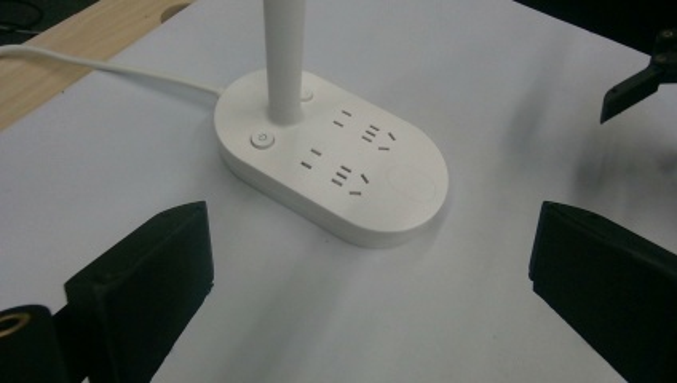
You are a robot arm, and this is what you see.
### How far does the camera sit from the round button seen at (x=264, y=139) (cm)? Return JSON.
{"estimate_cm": 24.1}

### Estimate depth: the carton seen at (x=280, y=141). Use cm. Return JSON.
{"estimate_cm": null}

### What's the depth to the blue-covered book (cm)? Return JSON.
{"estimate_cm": null}

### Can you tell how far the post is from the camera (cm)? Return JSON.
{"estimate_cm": 19.9}

